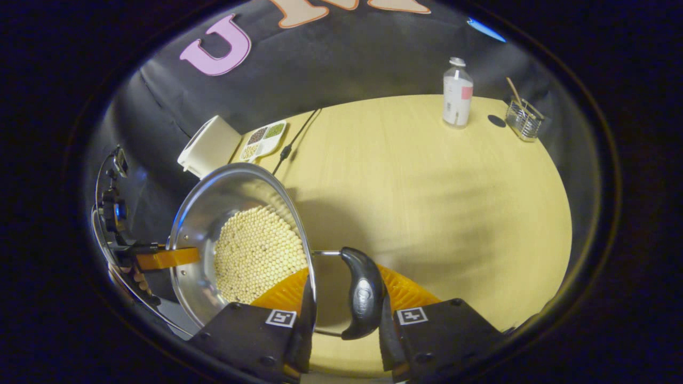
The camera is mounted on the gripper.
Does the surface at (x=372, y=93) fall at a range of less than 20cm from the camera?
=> no
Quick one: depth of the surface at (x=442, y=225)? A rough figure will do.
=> approx. 22cm
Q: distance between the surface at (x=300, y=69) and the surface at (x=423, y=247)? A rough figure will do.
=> approx. 52cm
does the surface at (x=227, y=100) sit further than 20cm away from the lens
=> yes
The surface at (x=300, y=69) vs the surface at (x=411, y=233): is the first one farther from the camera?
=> yes
